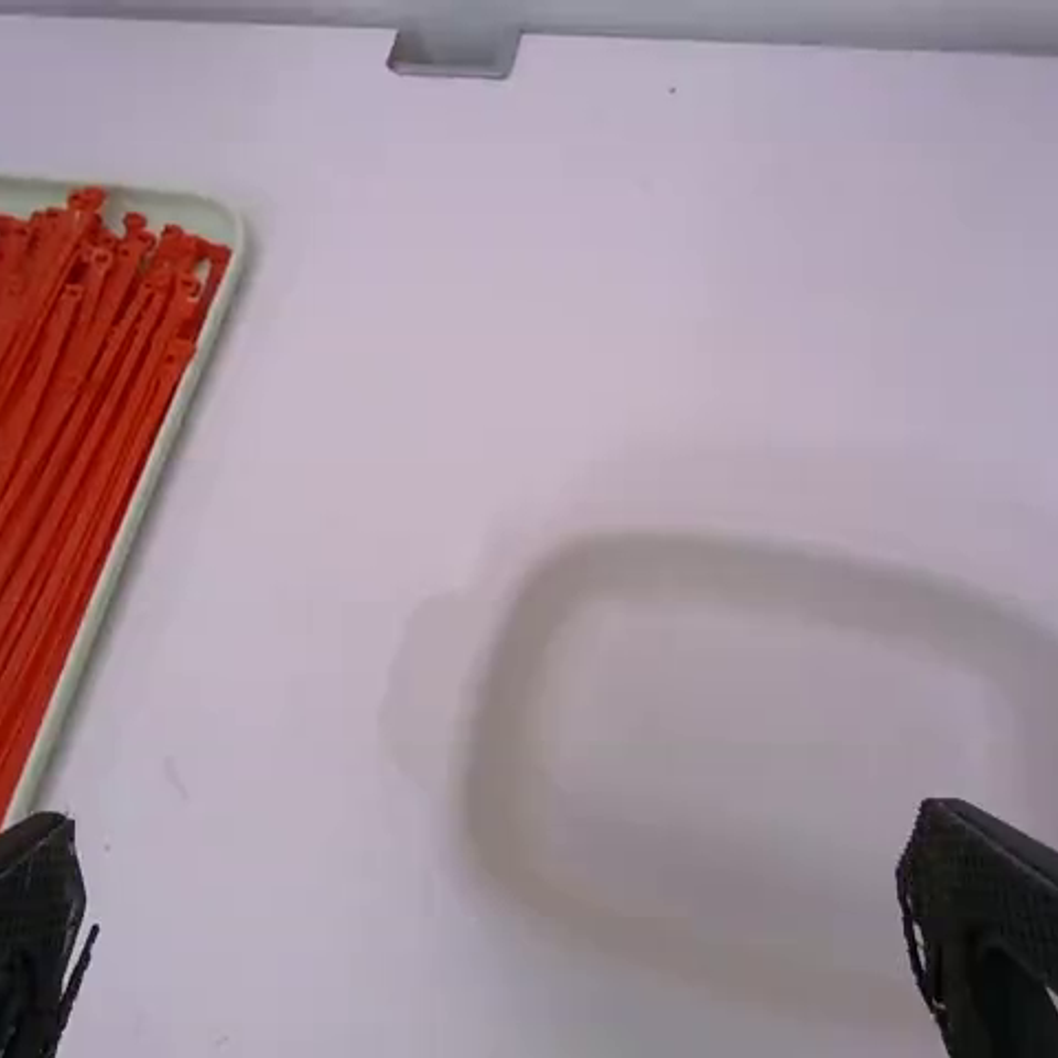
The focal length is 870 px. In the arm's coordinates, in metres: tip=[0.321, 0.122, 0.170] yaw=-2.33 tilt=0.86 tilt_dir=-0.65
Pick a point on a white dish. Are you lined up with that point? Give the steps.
White dish: at (776, 563)
Where the gripper would land, going straight down: (582, 884)
Offset right in the picture ~ 0.071 m
Offset up in the picture ~ 0.100 m
Picture right, in the arm's axes = (cos(yaw), sin(yaw)) = (cos(-2.33), sin(-2.33)) = (-0.688, -0.725)
Picture up, in the arm's axes = (-sin(yaw), cos(yaw)) = (0.725, -0.688)
Move = offset right * picture right + offset up * picture up = 0.071 * (-0.688, -0.725) + 0.100 * (0.725, -0.688) = (0.024, -0.120) m
Goal = tip + move = (0.321, 0.122) + (0.024, -0.120) = (0.345, 0.002) m
Length of the move = sqrt(0.024**2 + (-0.120)**2) = 0.122 m
Lined up (within 0.02 m)? 0.122 >= 0.02, so no
